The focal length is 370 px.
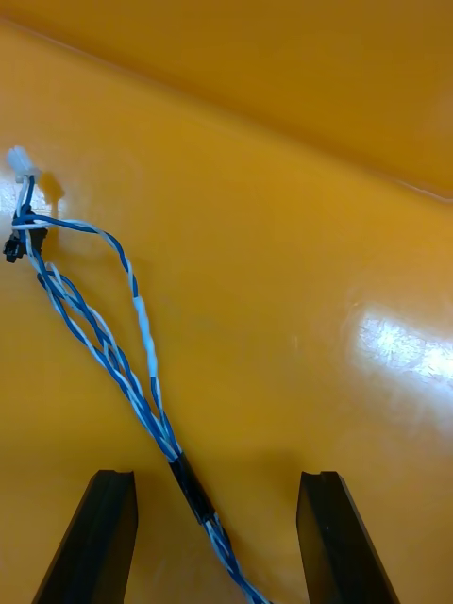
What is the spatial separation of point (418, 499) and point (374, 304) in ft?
0.199

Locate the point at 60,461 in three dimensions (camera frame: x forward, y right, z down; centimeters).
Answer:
(10.5, -4.5, 4.6)

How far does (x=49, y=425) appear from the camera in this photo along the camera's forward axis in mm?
106

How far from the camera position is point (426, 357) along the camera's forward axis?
0.373 feet

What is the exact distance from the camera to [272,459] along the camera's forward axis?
0.358 ft

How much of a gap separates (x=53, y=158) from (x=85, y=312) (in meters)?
0.049

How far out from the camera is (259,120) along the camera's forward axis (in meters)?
0.112

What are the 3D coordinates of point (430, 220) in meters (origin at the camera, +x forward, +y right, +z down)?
(0.116, 0.067, -0.026)

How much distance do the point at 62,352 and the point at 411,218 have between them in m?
0.113

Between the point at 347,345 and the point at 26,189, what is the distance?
10.1 cm

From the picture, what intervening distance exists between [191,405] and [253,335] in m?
0.027

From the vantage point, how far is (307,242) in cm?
11.3

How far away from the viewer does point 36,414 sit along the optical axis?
105 mm

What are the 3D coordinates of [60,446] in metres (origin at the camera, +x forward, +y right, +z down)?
(0.105, -0.045, 0.041)

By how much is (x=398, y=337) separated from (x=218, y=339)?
5.5 cm

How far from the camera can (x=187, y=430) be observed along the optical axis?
0.108 m

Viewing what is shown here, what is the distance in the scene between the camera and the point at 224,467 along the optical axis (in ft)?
0.354

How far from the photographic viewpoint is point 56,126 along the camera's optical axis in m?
0.110
